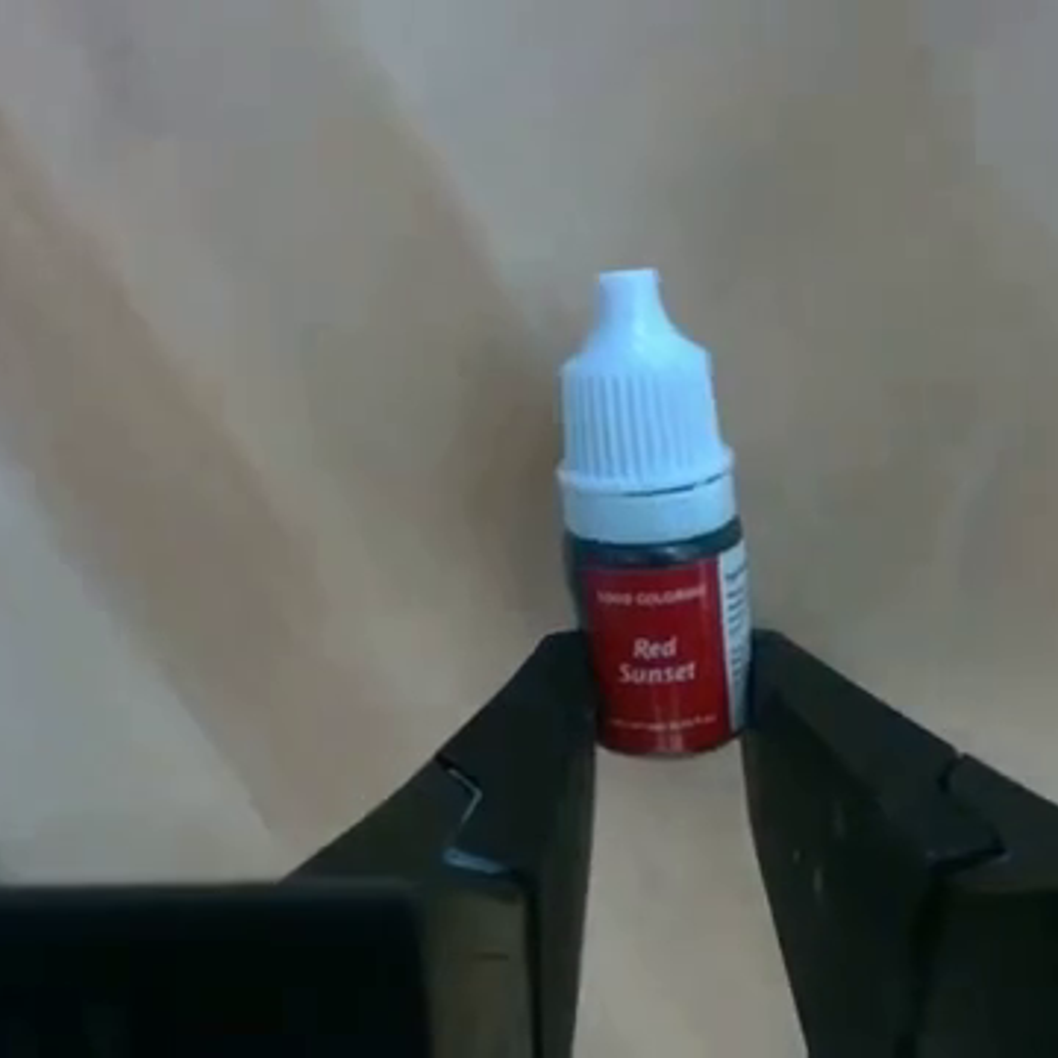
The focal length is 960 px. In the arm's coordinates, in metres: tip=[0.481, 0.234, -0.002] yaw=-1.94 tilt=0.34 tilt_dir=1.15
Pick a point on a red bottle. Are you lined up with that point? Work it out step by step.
Red bottle: pixel (653, 577)
Spot straight below the gripper: (685, 690)
Gap right in the picture ≈ 0.000 m
Gap up in the picture ≈ 0.019 m
Picture right, in the arm's axes = (cos(yaw), sin(yaw)) = (cos(-1.94), sin(-1.94)) = (-0.361, -0.933)
Picture up, in the arm's axes = (-sin(yaw), cos(yaw)) = (0.933, -0.361)
Move = gap right · picture right + gap up · picture up = 0.000 · (-0.361, -0.933) + 0.019 · (0.933, -0.361) = (0.018, -0.007) m
Goal = tip + move = (0.481, 0.234) + (0.018, -0.007) = (0.499, 0.227) m
Distance to move = √(0.018² + (-0.007)²) = 0.019 m
Lined up (within 0.02 m)? 0.019 < 0.02, so yes
